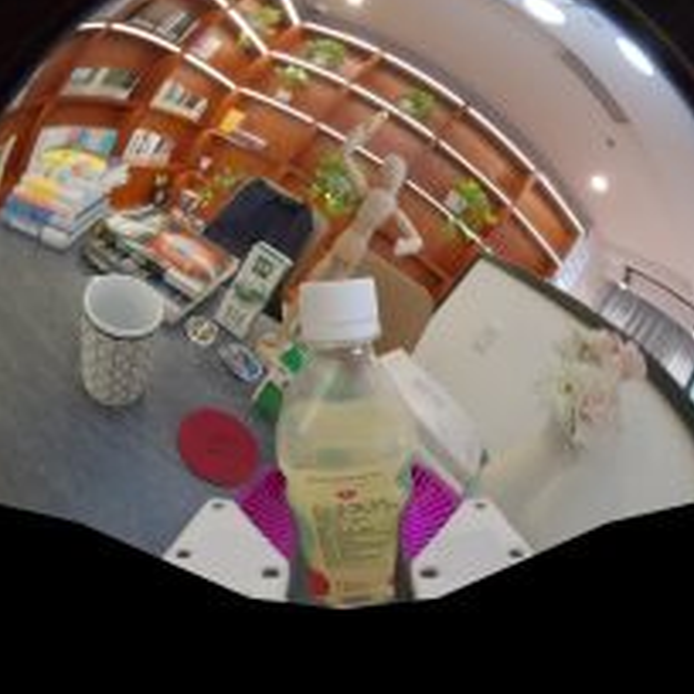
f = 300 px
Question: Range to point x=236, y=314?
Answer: 40.0 cm

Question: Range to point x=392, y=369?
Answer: 46.7 cm

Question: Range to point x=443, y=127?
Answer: 172.1 cm

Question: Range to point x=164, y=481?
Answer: 19.7 cm

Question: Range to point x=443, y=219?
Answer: 213.3 cm

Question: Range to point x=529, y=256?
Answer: 221.6 cm

